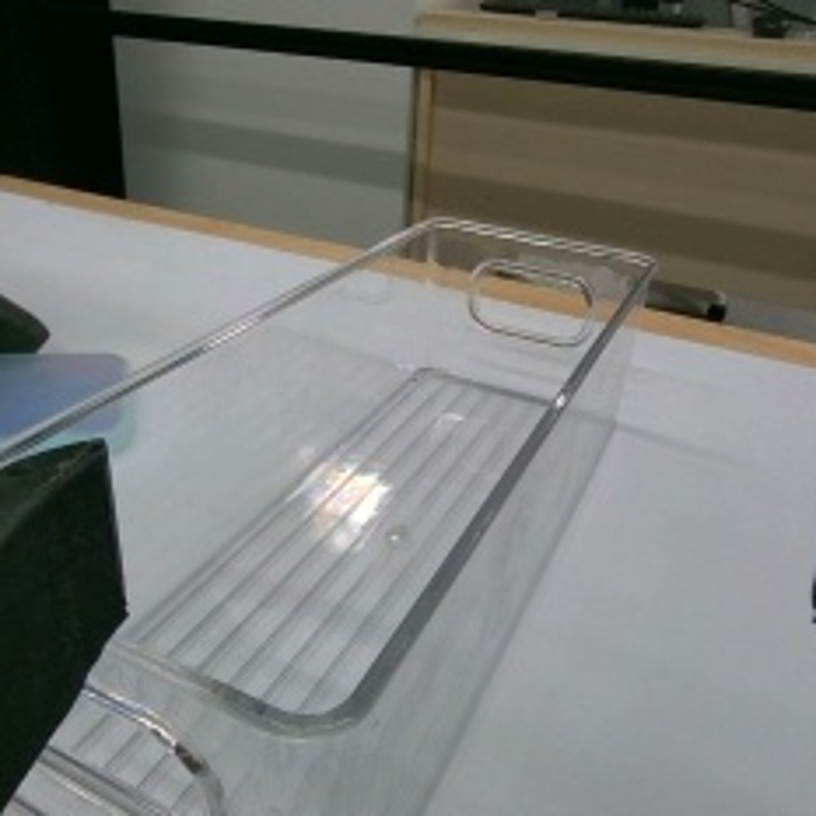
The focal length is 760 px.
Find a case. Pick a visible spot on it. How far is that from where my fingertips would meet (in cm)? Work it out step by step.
Where the fingertips would meet: pixel (461, 464), depth ≈ 11.2 cm
Case: pixel (355, 464), depth ≈ 28.9 cm
Ahead = object depth − fingertip depth = 28.9 − 11.2 = 17.7 cm
Right of the fingertips ≈ -2.6 cm
Down from the fingertips ≈ 1.0 cm
Straight-line distance = √(ahead² + right² + down²) = √(17.7² + (-2.6)² + 1.0²) = 17.9 cm
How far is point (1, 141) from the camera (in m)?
1.41
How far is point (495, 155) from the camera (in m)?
1.46
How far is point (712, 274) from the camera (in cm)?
138.8
